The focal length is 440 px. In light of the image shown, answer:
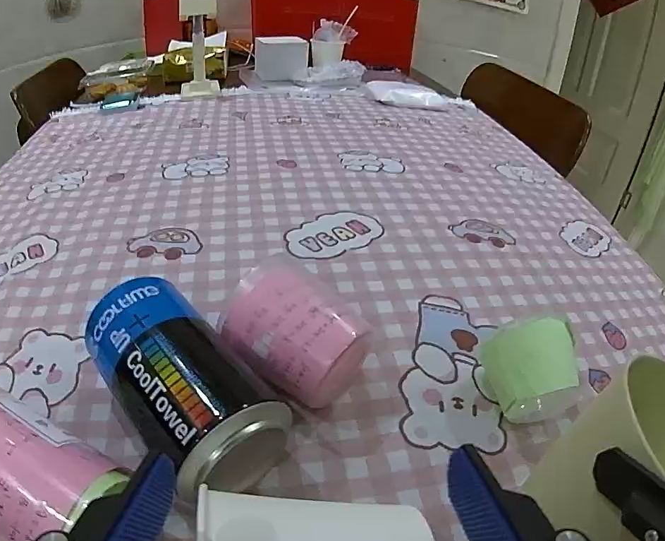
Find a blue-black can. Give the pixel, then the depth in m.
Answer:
[186, 383], 0.170 m

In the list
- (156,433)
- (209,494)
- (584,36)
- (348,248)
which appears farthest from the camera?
(584,36)

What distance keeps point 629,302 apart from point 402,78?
2.475 ft

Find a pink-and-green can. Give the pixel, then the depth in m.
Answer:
(3,461), 0.123 m

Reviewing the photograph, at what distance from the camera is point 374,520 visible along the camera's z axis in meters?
0.14

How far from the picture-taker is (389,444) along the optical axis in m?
0.23

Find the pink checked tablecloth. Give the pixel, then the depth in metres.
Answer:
[306, 186], 0.456 metres

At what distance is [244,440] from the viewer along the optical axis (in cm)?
16.4

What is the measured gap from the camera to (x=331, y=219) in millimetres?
408

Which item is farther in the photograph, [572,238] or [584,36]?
[584,36]

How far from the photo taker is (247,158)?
50.8cm

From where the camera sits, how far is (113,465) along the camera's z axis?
0.15 m

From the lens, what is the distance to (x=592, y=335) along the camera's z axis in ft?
1.04

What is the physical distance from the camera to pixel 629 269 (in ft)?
1.35

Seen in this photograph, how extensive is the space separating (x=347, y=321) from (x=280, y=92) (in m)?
0.64

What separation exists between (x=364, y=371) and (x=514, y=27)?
1.44m

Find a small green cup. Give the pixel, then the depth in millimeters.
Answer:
[532, 369], 213 millimeters

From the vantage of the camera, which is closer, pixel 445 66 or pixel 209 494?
pixel 209 494

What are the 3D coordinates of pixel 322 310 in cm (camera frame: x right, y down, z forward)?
(-0.5, 2.1, 22.8)

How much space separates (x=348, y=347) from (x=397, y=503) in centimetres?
8.5

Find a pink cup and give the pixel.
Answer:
(292, 341)

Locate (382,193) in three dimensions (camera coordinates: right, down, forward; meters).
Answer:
(0.054, -0.083, 0.461)
